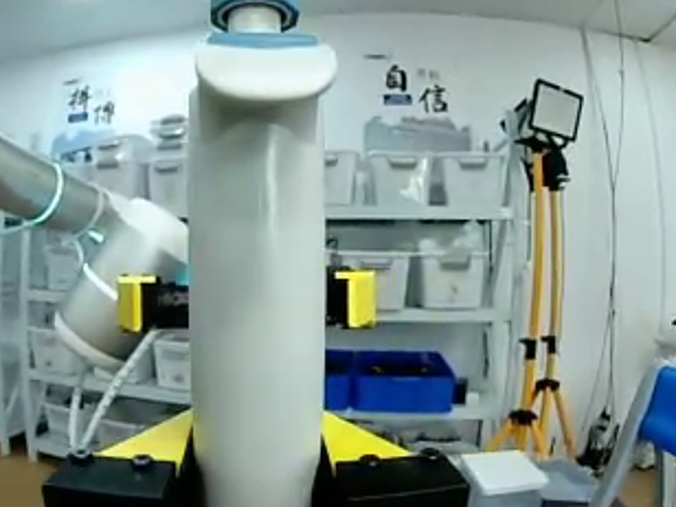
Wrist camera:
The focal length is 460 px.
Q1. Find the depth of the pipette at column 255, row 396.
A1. 3.0 inches.

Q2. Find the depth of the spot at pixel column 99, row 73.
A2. 101.1 inches.

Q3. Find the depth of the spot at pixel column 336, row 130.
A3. 97.7 inches.

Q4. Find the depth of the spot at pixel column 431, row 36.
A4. 97.9 inches.

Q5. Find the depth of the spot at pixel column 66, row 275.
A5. 79.5 inches.

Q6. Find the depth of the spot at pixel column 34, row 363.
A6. 78.5 inches.

